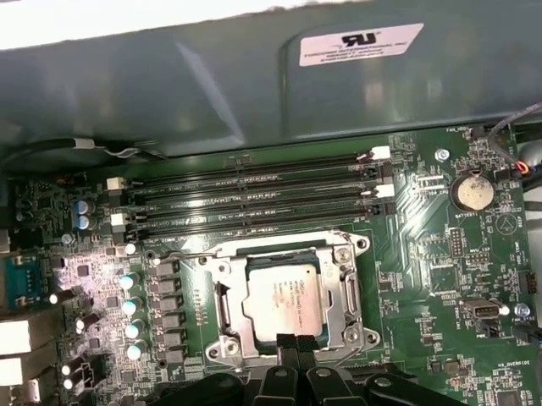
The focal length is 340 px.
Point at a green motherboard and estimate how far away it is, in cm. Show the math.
Position in the image: (420, 207)
Opposite edges: (74, 297), (529, 263)
Span in the image = sqrt((529 - 74)^2 + (297 - 263)^2) = 456 px
Real span: about 27.2 cm
Distance = focal length * real span / span in the image = 340 * 27.2 / 456 = 20.3 cm
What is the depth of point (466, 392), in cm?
19.4
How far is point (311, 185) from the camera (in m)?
0.196
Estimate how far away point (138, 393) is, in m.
0.203
